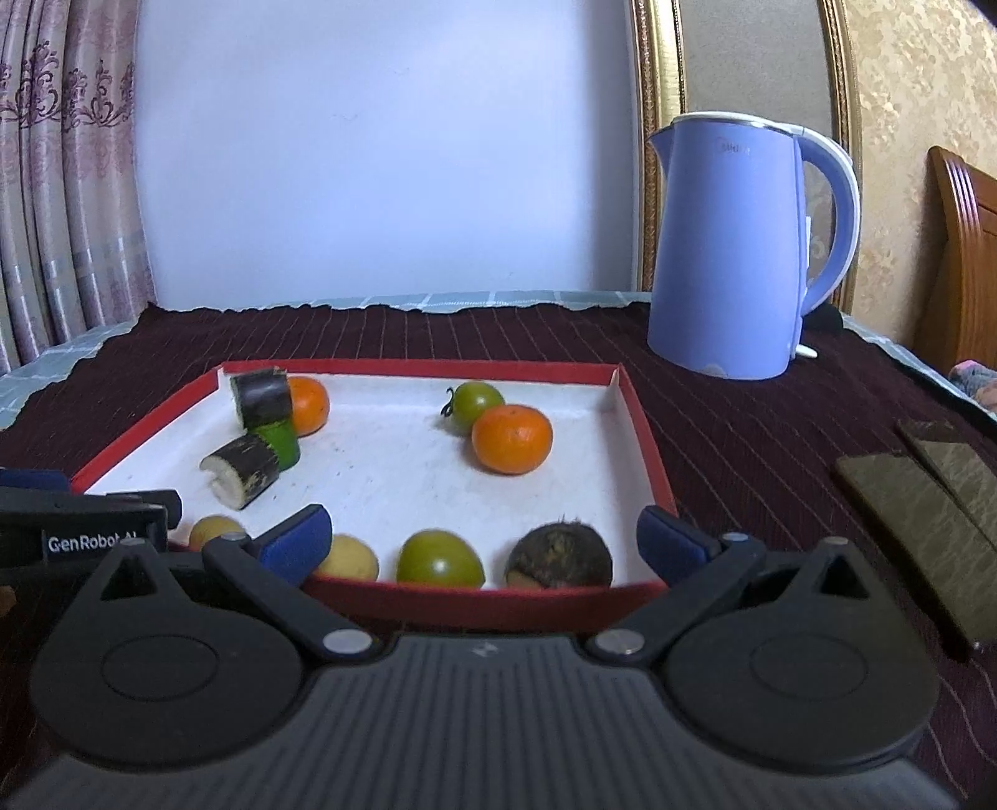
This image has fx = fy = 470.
1. How much distance separates the camera from the orange seen at (510, 439), in cm? Reply in plain English.
About 24.5 centimetres from the camera.
2. Work out which of the green tomato seen at (477, 404) and the blue electric kettle seen at (728, 249) is closer to the camera. Reply in plain English.
It's the green tomato.
3. Can you tell me whether the green fruit seen at (440, 557) or the red-rimmed white tray seen at (644, 439) is closer to the camera? Reply in plain English.
Looks like the green fruit.
